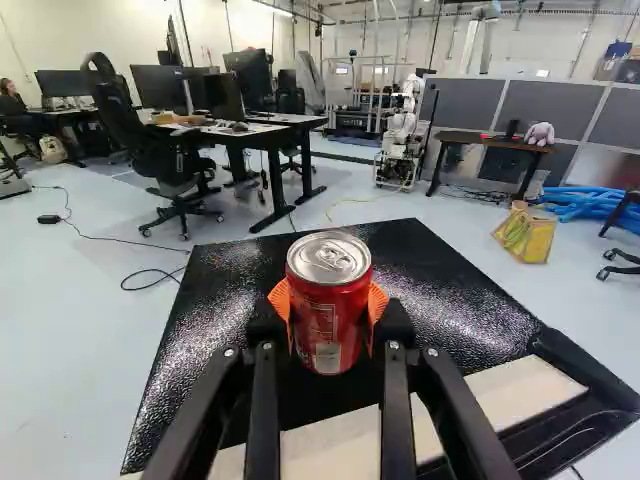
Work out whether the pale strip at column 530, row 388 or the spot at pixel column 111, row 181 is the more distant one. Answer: spot at pixel column 111, row 181
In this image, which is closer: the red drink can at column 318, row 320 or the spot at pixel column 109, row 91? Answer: red drink can at column 318, row 320
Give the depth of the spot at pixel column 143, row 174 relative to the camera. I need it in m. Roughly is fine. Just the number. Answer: 1.75
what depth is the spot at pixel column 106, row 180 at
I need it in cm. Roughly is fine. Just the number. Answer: 305
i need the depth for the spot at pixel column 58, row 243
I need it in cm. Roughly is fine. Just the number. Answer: 184
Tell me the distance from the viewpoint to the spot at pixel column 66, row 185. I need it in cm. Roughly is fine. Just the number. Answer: 290
